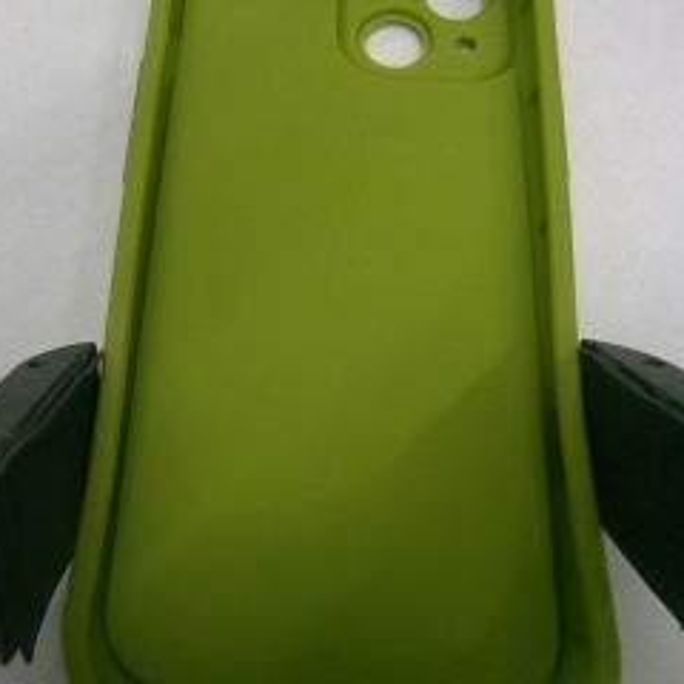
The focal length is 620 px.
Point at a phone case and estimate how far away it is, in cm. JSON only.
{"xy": [340, 528], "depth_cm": 8.4}
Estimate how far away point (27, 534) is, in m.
0.07
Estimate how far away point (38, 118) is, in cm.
12.3
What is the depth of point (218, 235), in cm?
9.7
